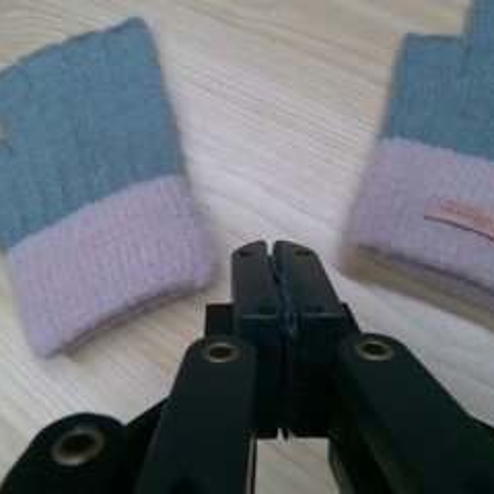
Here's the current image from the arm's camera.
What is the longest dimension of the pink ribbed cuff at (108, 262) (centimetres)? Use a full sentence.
The actual length of the pink ribbed cuff at (108, 262) is close to 8.3 centimetres.
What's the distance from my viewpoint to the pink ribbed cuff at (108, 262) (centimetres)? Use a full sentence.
The camera depth at the pink ribbed cuff at (108, 262) is 18.6 centimetres.
